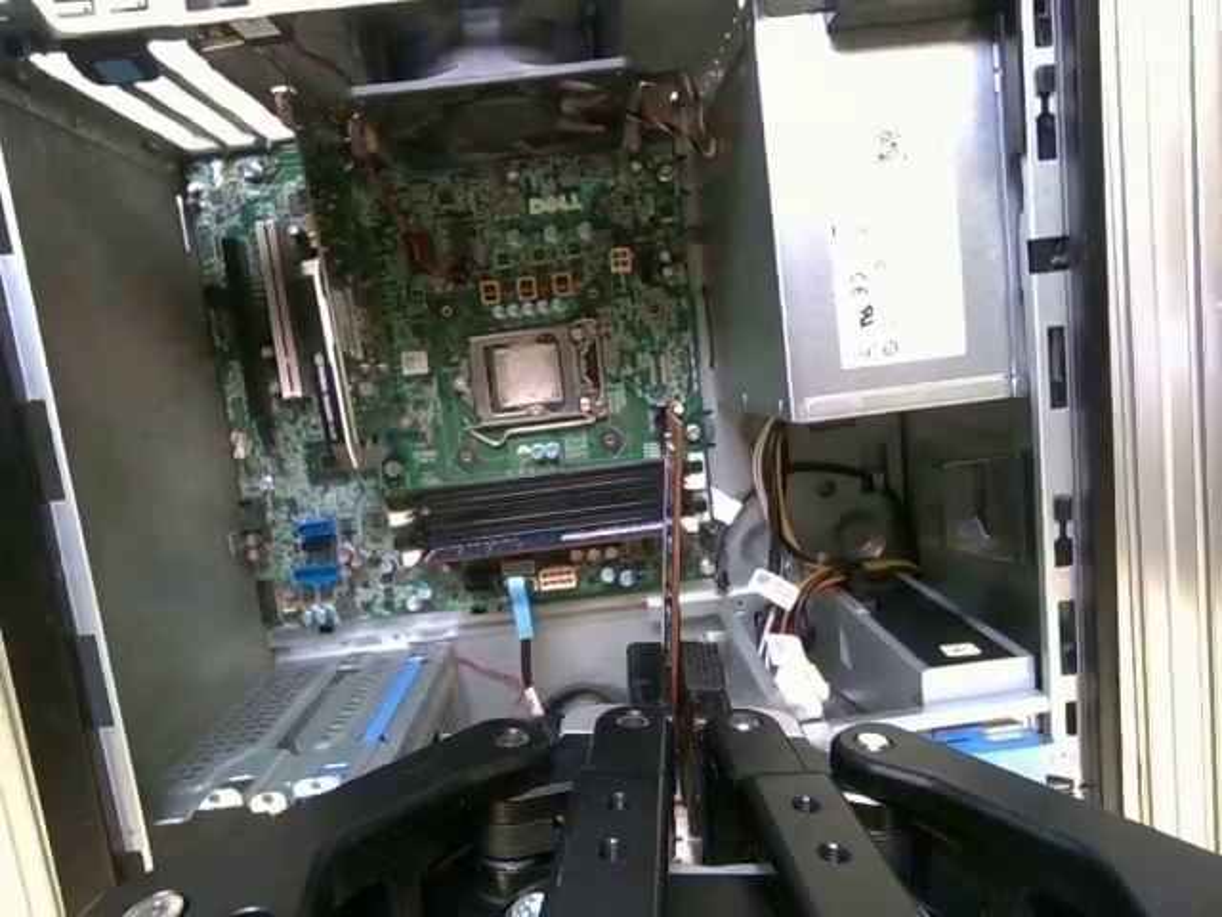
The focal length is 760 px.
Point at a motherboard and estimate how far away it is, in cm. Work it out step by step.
Pixel: (455, 348)
Edge pixels: (222, 386), (695, 333)
Apparent size = sqrt((695 - 222)**2 + (386 - 333)**2) = 476 px
Actual size ~ 24.5 cm
Distance = focal length * actual size / apparent size = 760 * 24.5 / 476 = 39.1 cm
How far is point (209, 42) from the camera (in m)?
0.26
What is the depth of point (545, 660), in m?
0.43
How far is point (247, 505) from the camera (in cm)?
38.8
